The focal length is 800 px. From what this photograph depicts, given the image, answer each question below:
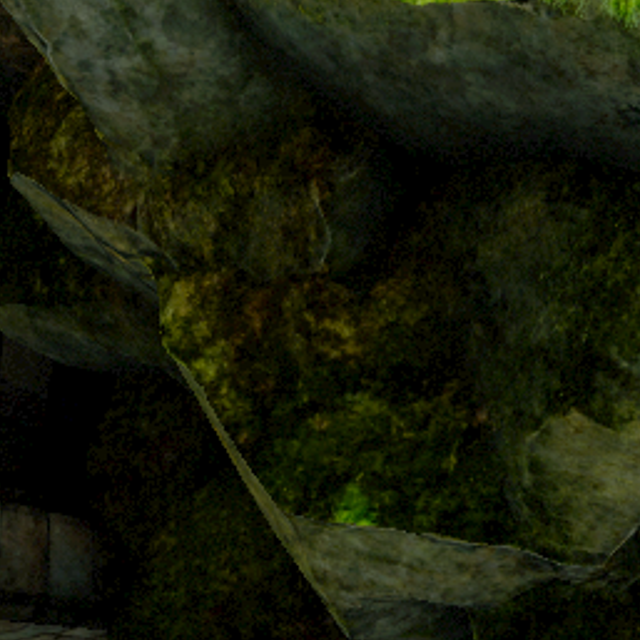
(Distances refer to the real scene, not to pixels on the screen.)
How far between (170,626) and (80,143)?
2.76 m

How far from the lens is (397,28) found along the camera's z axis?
2.31 m

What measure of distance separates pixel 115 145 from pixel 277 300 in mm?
1004

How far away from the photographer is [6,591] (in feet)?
14.7

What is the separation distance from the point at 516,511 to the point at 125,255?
2163 mm

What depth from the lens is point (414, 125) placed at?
280 cm

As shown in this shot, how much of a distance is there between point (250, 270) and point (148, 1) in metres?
1.17

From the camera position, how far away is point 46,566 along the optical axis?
4.79 m

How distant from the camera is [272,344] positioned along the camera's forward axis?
11.0 feet

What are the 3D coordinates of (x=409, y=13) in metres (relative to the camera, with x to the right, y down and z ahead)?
(0.26, -0.89, 2.23)

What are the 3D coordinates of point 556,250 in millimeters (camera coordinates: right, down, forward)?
(743, -231, 2523)

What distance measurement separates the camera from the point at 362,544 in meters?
3.14

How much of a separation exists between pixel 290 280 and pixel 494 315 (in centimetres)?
88

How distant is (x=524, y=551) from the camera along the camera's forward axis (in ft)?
9.67

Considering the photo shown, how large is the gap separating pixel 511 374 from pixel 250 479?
4.42ft

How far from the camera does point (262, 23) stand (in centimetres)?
280

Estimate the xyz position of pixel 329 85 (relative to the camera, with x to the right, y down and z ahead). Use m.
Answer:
(0.03, -0.87, 2.87)

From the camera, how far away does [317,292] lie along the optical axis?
130 inches
